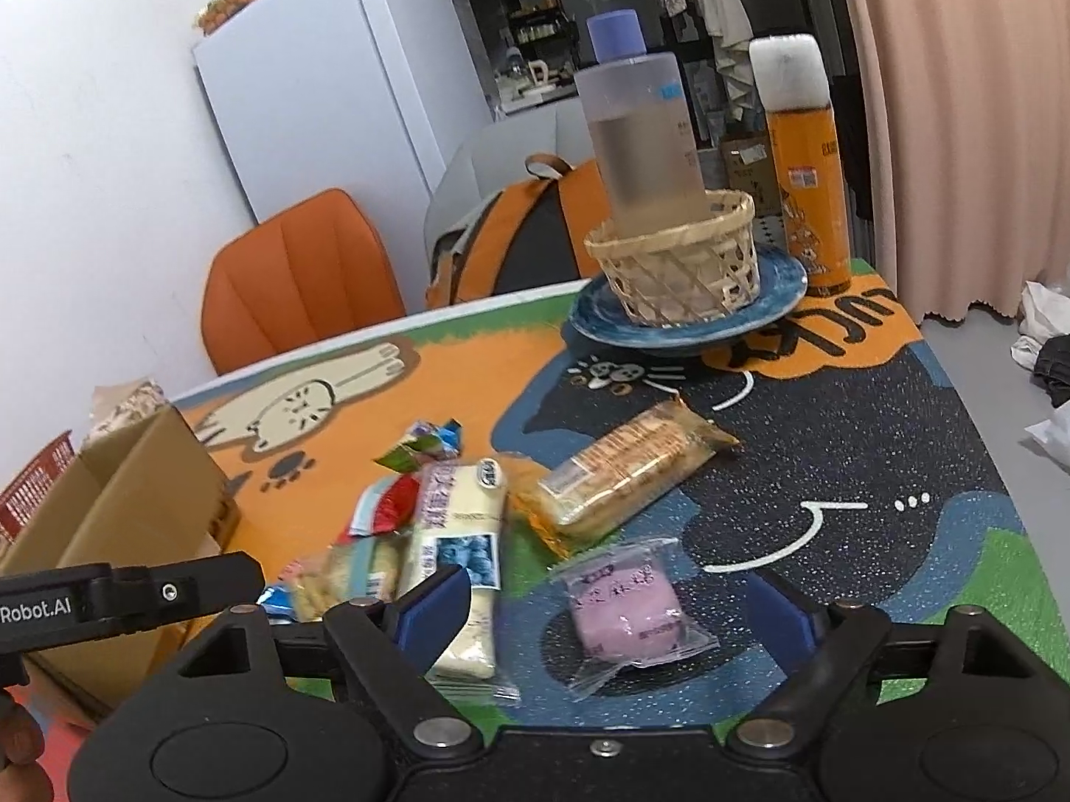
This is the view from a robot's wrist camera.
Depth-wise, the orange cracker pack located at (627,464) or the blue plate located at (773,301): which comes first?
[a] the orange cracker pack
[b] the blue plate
a

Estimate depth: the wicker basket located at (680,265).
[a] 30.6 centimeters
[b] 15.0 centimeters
a

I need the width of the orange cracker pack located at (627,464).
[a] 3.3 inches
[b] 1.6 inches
b

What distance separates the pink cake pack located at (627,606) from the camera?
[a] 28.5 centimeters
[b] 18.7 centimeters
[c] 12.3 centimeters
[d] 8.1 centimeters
b

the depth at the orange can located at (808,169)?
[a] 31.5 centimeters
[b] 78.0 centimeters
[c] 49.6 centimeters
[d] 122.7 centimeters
a

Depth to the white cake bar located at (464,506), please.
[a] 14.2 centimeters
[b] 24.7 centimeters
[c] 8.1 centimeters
b

